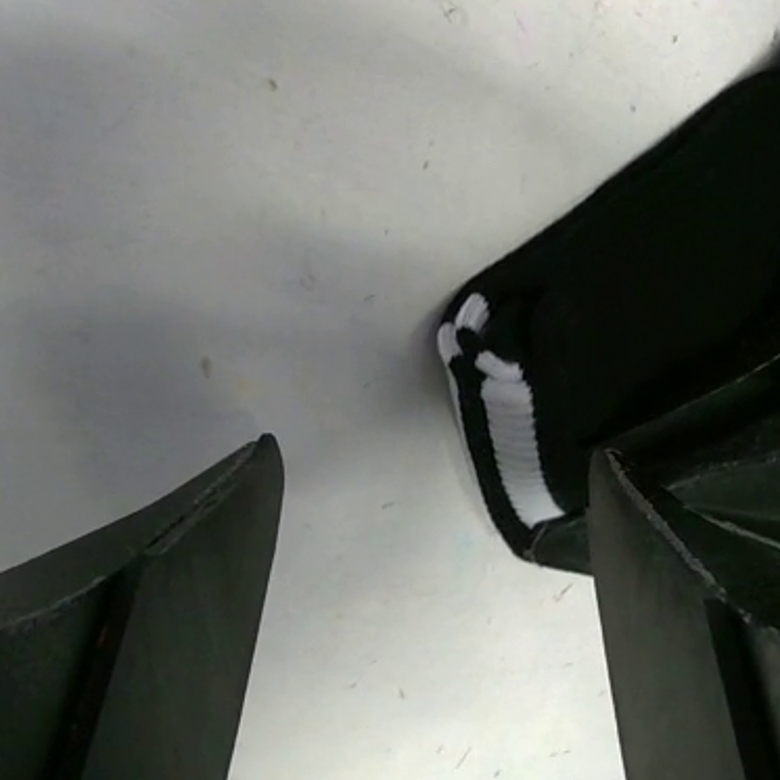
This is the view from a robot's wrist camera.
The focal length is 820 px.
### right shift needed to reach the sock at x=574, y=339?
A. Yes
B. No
A

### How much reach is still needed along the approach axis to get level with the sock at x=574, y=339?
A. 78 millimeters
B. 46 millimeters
B

